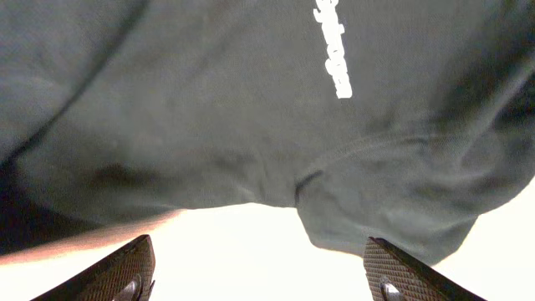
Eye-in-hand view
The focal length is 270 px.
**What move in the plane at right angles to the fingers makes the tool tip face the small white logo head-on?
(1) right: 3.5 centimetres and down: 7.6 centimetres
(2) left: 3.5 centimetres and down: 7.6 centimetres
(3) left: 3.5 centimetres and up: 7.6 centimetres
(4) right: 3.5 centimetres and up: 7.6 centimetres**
4

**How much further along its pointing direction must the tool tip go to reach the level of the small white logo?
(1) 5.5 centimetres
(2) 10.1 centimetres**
2

